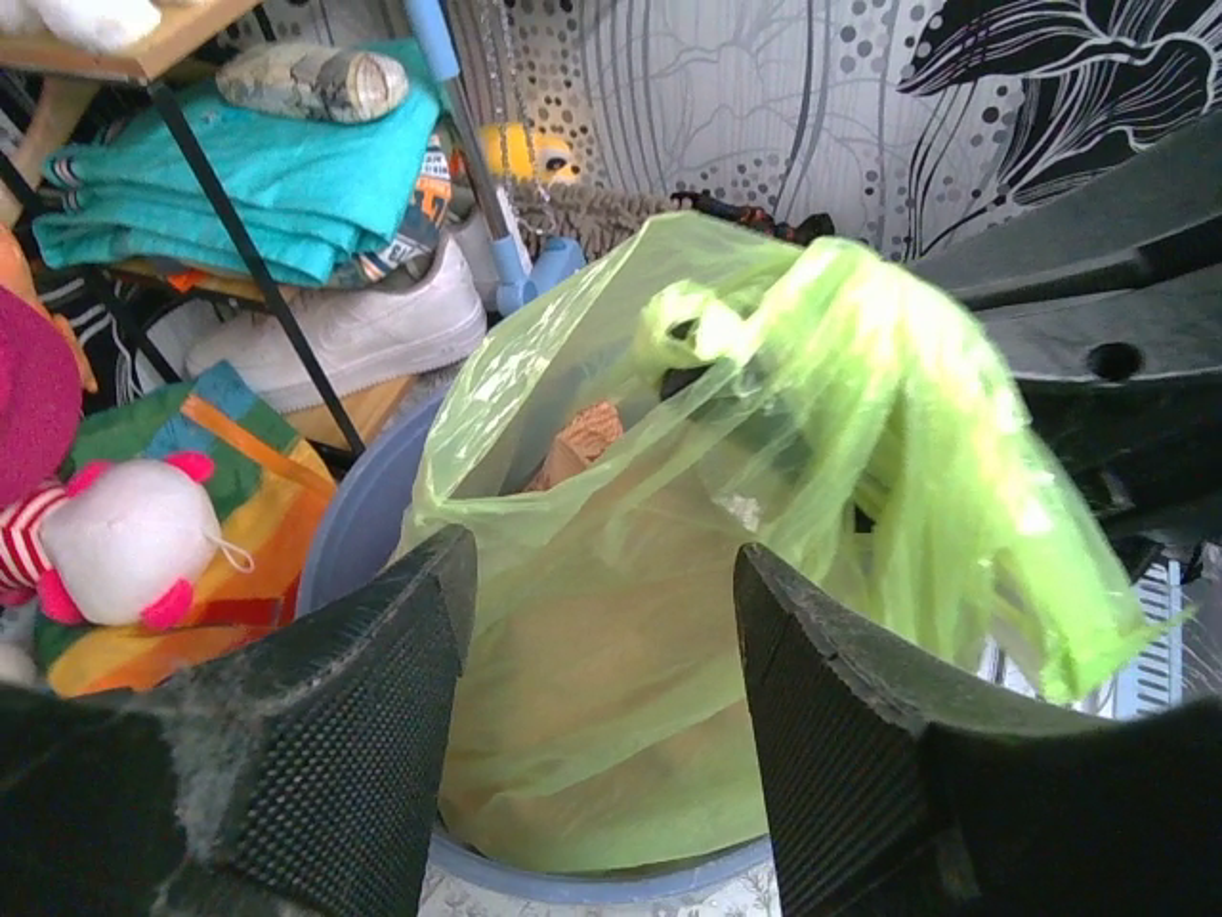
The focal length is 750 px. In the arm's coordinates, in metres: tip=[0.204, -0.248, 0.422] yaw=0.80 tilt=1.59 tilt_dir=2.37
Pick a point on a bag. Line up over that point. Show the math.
Bag: at (850, 400)
Going straight down, the gripper lands at: (602, 548)
Error right in the picture ≈ 0.048 m
Error up in the picture ≈ 0.013 m
Picture right, in the arm's axes = (cos(yaw), sin(yaw)) = (cos(0.80), sin(0.80)) = (0.697, 0.717)
Picture up, in the arm's axes = (-sin(yaw), cos(yaw)) = (-0.717, 0.697)
Move = error right * picture right + error up * picture up = 0.048 * (0.697, 0.717) + 0.013 * (-0.717, 0.697) = (0.024, 0.043) m
New position = tip + move = (0.204, -0.248) + (0.024, 0.043) = (0.228, -0.205) m
Length of the move = sqrt(0.024^2 + 0.043^2) = 0.049 m
Already lined up (within 0.02 m)? 0.049 >= 0.02, so no
